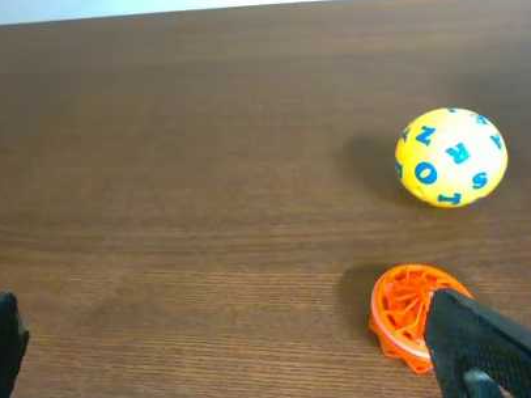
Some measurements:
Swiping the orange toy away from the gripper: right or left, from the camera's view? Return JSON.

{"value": "right"}

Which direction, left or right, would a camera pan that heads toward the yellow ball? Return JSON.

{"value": "right"}

